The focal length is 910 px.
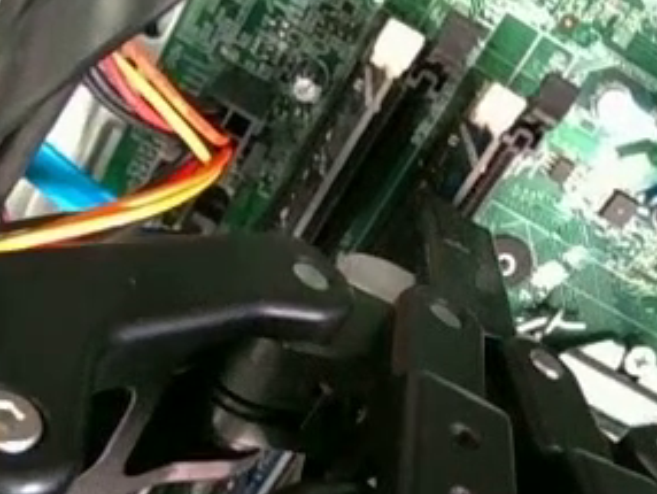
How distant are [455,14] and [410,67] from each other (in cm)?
1.2

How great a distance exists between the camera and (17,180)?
141 mm

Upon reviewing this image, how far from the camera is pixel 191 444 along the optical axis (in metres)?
0.11

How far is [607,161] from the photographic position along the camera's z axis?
0.18 metres

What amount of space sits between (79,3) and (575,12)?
0.10 m

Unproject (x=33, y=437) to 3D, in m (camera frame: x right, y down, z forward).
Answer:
(-0.024, 0.015, 0.074)

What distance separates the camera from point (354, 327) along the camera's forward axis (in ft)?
0.39

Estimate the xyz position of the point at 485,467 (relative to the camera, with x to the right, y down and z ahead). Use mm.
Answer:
(16, 22, 90)

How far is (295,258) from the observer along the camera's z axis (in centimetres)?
12.0

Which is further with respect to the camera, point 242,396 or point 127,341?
point 242,396

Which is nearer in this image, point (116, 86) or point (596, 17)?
point (116, 86)

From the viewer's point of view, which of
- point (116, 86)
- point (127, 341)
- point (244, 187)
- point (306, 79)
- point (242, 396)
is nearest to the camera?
point (127, 341)

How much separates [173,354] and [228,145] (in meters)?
0.07

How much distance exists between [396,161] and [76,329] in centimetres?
10.3

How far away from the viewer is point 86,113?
0.624 ft

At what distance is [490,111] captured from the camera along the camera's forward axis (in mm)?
158

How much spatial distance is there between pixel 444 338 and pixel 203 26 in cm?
8.8

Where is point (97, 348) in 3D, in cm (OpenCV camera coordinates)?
(-2.2, 1.0, 8.8)

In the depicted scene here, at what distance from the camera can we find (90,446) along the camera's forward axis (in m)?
0.10

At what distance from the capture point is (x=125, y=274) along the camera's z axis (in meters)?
0.10

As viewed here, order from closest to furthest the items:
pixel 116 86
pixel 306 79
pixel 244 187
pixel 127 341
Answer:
pixel 127 341 < pixel 116 86 < pixel 306 79 < pixel 244 187

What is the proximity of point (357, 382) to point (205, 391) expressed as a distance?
0.063 ft

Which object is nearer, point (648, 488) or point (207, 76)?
point (648, 488)
